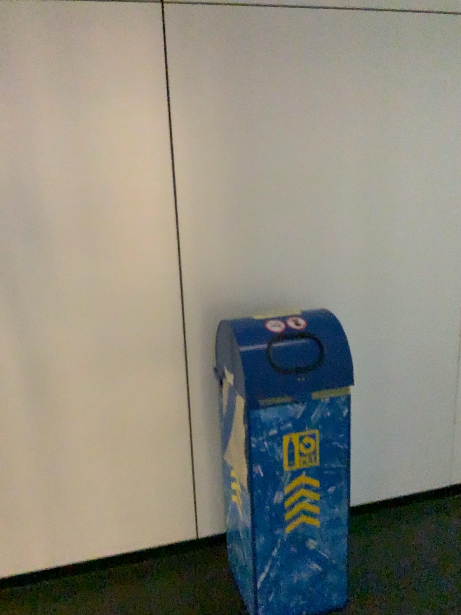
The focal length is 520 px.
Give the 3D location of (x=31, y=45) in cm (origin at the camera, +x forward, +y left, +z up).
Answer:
(166, 64, 82)

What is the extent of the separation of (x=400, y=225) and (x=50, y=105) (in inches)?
55.6

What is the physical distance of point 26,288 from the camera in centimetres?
182

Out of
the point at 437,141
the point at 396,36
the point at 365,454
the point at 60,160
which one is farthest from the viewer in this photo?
the point at 365,454

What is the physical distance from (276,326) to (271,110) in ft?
2.66

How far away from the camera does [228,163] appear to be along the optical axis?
1902 mm

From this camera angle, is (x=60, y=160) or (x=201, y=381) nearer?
(x=60, y=160)

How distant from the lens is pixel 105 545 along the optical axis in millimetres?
2125

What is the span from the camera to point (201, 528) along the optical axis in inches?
88.0

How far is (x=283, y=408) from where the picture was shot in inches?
64.6

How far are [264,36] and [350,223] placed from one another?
0.77 meters

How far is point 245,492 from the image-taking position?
73.3 inches

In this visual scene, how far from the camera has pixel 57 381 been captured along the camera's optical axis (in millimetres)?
1920

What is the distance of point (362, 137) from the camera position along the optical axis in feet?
6.59

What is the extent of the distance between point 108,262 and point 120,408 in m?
0.57

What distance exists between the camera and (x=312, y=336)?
169 centimetres

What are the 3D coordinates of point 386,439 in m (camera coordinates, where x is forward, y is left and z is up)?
(2.35, -0.72, -0.63)

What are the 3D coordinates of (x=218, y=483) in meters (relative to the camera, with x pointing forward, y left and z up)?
(2.19, 0.05, -0.77)

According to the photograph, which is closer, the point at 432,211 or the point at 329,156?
the point at 329,156

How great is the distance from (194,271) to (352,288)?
0.67 meters

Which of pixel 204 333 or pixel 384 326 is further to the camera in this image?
pixel 384 326

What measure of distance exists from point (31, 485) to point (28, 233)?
0.96m

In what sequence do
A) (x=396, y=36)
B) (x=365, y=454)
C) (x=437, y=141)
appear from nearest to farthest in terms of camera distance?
(x=396, y=36), (x=437, y=141), (x=365, y=454)
